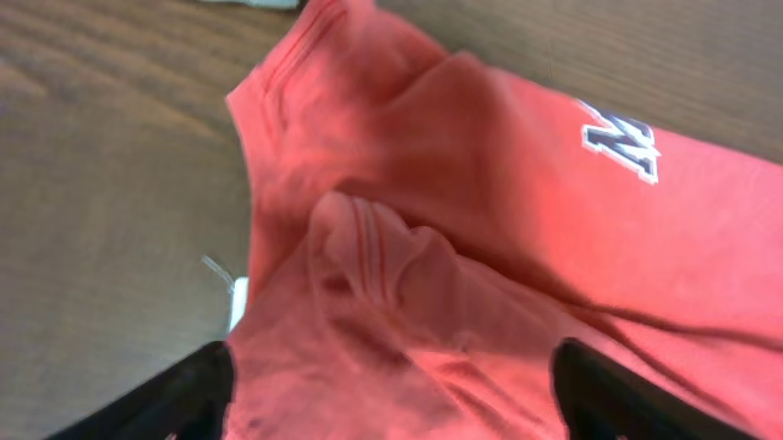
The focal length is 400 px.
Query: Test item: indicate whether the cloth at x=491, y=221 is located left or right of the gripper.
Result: right
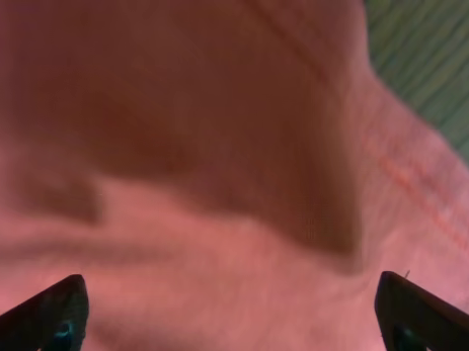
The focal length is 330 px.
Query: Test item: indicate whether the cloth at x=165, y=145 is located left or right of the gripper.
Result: left
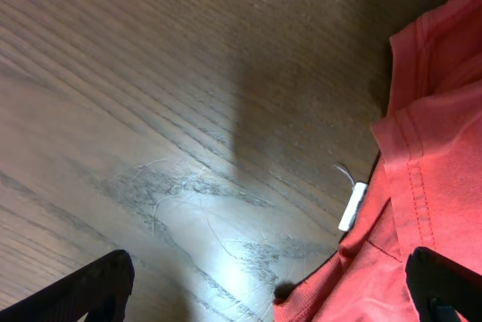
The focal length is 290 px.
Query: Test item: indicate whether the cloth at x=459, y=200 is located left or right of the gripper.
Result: right
